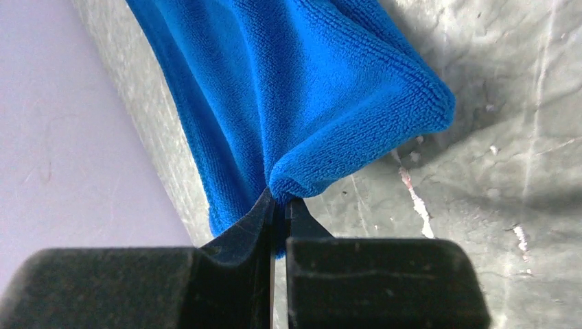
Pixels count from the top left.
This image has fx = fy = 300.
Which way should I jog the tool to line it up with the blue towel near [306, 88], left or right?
right
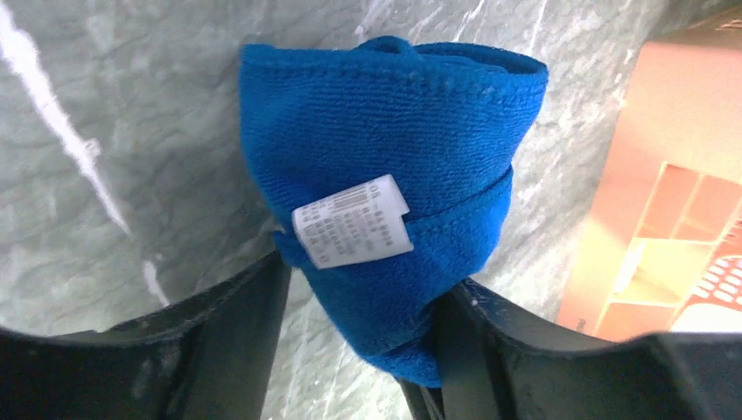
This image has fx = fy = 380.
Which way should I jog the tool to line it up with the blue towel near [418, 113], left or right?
right
